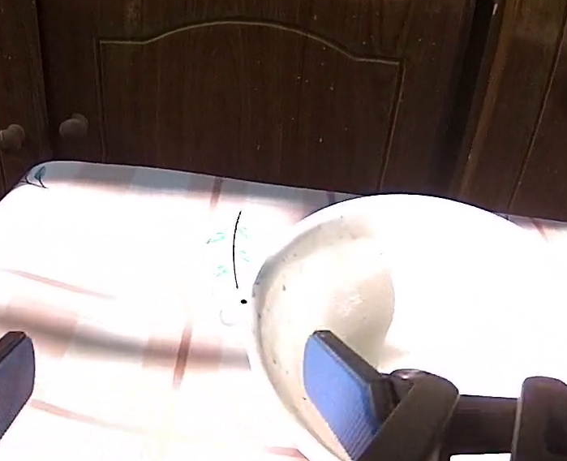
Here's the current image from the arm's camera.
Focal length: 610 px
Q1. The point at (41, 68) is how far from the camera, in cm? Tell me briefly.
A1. Somewhere near 49.3 cm.

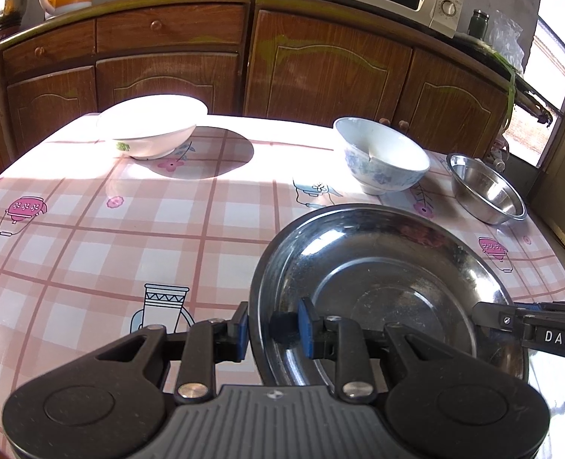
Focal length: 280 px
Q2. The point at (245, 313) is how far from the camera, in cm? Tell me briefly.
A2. Somewhere near 12.9 cm.

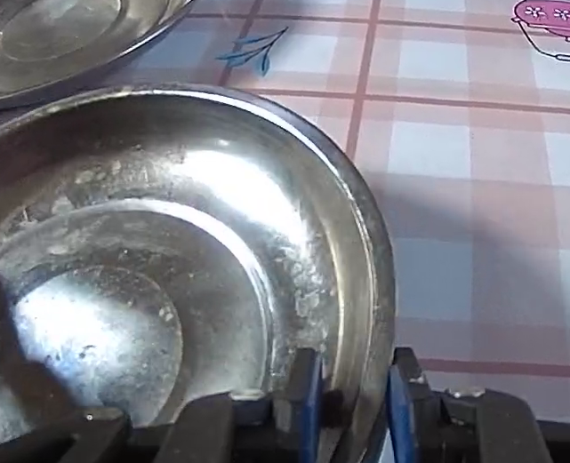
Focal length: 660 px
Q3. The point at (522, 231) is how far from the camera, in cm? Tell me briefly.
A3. Somewhere near 23.8 cm.

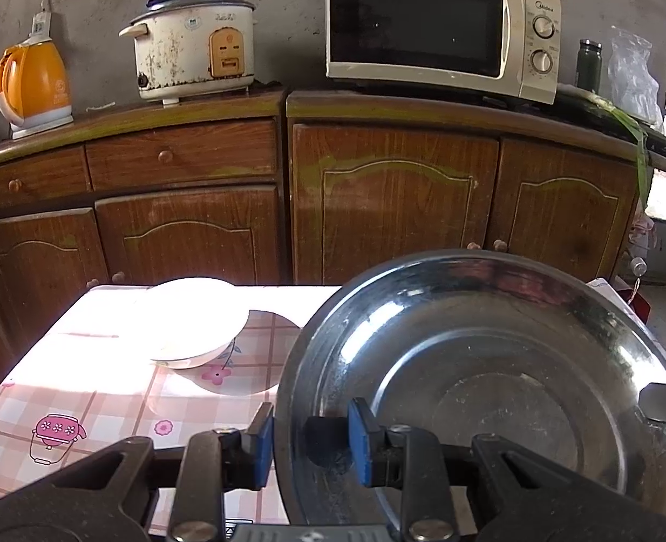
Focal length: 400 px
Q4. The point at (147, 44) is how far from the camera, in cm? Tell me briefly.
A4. Somewhere near 67.9 cm.

